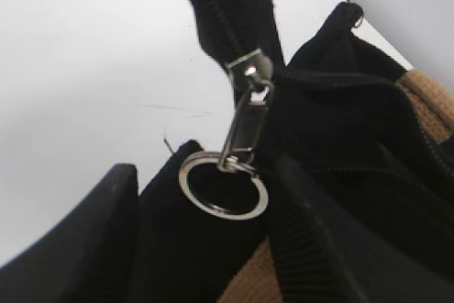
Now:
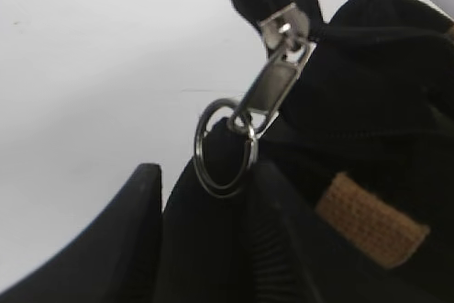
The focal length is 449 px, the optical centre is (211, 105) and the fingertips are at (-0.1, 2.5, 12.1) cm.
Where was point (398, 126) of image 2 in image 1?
[351, 162]
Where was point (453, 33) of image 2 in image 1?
[404, 80]
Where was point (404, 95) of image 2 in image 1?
[358, 133]
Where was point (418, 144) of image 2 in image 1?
[368, 181]
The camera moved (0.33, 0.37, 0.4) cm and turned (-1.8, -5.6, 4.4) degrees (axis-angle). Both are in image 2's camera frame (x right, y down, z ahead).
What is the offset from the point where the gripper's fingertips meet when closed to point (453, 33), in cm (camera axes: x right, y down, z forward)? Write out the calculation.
Match in image 1: (404, 80)
Lens distortion: small
Without the rotation = (404, 80) rotated by (1.8, 5.6, -4.4) degrees = (456, 47)
Shift in y = 47 − 33 = 14 px
Pixels from centre = 47 − 105 = -58 px
Depth = (focal length × move down − pixels from centre × move ahead) / shift = (449 × 0.37 − (-58) × 0.4) / 14 = (166.13 − (-23.2)) / 14 = 189.33 / 14 = 13.5 cm
Right of the camera = (x − centre x) × depth / focal length = (453 − 211) × 13.5 / 449 = 7.3 cm
Down from the camera = (y − centre y) × depth / focal length = (33 − 105) × 13.5 / 449 = -2.2 cm
Offset = (right, down, depth) − fingertips = (7.3, -2.2, 13.5) − (-0.1, 2.5, 12.1) = (7.4, -4.7, 1.4) cm
Between the fingers? no
